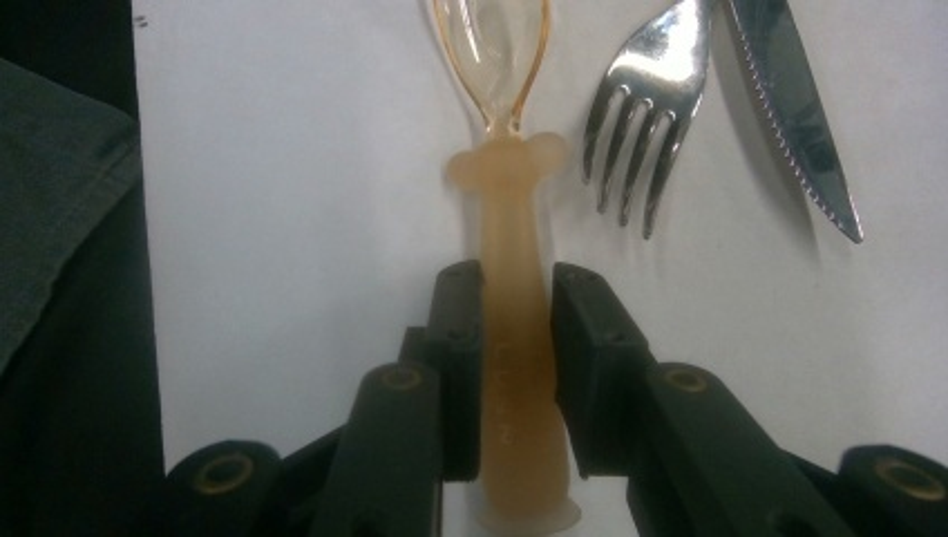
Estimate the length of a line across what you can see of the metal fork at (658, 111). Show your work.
True size ≈ 2.4 cm
Edge pixels: (600, 90), (690, 123)
Size in the image = sqrt((690 - 600)^2 + (123 - 90)^2) = 96 px
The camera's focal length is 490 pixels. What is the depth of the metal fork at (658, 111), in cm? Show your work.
Distance = focal length * true size / size in the image = 490 * 2.4 / 96 = 12.2 cm
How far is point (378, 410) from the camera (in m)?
0.061
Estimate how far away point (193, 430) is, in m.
0.105
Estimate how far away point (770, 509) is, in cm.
4.7
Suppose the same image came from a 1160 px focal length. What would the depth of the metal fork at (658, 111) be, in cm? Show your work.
Distance = focal length * true size / size in the image = 1160 * 2.4 / 96 = 29.0 cm
